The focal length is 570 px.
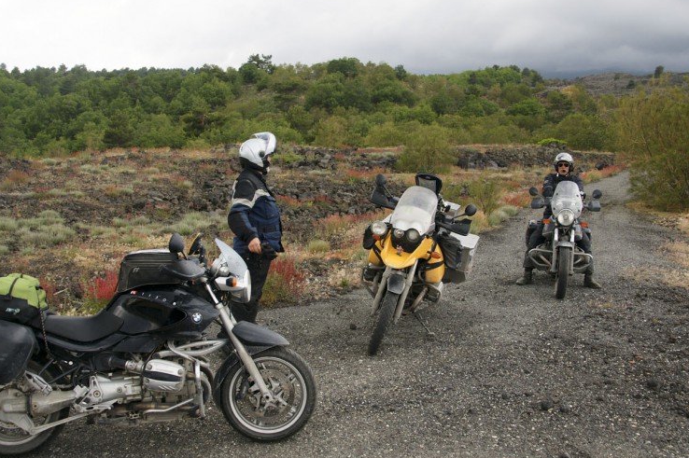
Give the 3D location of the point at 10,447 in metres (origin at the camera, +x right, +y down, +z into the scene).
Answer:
(-2.08, 1.36, 3.52)

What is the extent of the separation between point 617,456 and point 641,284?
507cm

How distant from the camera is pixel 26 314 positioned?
3428mm

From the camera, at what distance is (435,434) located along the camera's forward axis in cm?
390

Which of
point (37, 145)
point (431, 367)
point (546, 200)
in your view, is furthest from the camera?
point (37, 145)

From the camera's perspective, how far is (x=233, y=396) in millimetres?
3734

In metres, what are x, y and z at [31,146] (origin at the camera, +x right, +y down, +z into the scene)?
(-36.70, -9.63, 65.33)

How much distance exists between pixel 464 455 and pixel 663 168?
1775 cm

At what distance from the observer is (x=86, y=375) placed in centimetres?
355

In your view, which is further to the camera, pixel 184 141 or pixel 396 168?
pixel 184 141

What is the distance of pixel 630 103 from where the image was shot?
35.4 metres

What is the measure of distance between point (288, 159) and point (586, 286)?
26337 millimetres

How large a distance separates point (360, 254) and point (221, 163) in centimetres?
2183

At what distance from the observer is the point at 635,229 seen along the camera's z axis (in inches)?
576

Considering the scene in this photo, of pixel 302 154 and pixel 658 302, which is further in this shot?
pixel 302 154

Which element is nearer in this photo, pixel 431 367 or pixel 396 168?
pixel 431 367

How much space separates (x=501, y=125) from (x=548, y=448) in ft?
221

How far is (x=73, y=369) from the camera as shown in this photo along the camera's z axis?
3.54 metres

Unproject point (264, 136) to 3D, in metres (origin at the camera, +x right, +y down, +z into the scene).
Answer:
(-0.73, -0.84, 5.13)

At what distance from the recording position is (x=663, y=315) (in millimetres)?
6470

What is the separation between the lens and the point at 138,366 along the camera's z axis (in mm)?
3549

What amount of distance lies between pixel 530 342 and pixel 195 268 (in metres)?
3.61

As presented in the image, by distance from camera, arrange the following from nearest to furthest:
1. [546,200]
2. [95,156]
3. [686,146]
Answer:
[546,200], [686,146], [95,156]
